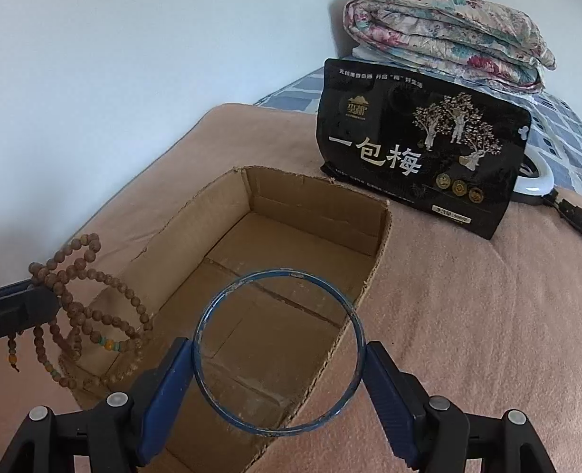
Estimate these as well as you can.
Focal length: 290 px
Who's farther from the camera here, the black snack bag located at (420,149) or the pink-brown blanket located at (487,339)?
the black snack bag
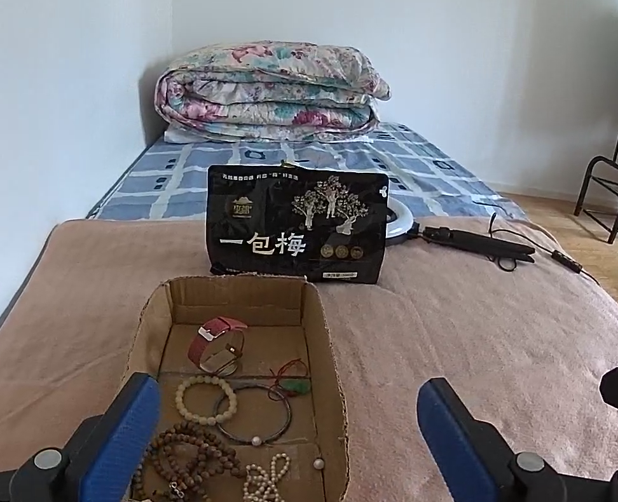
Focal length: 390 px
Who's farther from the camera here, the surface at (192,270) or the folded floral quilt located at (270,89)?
the folded floral quilt located at (270,89)
